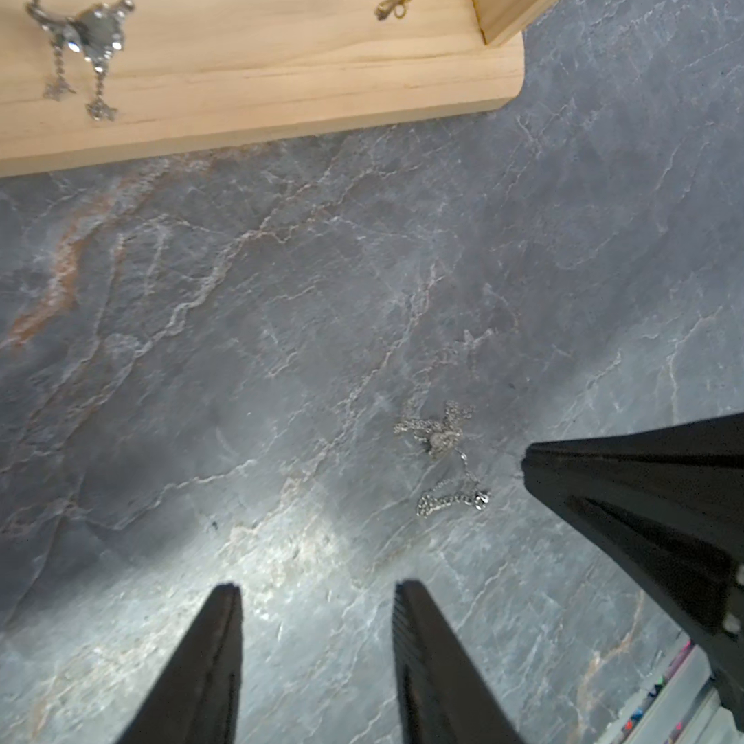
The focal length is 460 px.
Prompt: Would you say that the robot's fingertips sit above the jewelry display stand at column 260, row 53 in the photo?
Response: No.

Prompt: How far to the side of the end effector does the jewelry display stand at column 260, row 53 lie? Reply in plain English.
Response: 17 mm to the left or so.

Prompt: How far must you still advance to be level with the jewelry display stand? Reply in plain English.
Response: 128 mm or so.

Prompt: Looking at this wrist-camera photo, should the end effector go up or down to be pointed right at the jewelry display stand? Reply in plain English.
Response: Shift up.

